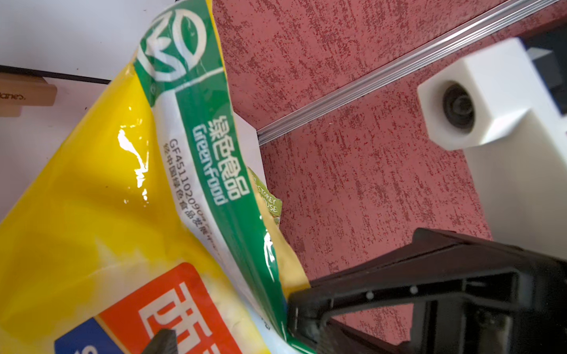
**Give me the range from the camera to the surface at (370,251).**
~66.5 centimeters

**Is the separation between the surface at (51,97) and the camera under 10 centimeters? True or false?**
false

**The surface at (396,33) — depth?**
~63.9 centimeters

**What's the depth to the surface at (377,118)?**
~73.3 centimeters

